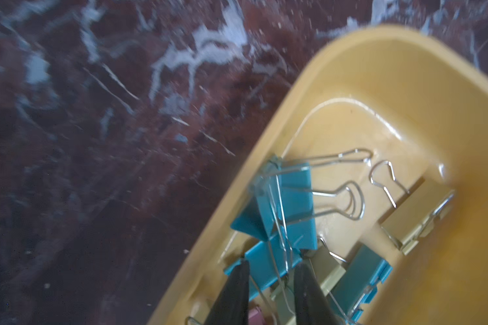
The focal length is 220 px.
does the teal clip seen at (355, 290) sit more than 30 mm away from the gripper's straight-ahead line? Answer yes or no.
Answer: Yes
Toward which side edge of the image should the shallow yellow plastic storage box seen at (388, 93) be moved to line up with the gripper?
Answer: Left
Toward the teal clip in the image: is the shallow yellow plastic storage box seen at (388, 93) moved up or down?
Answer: Down
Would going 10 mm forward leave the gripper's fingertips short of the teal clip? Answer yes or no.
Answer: Yes
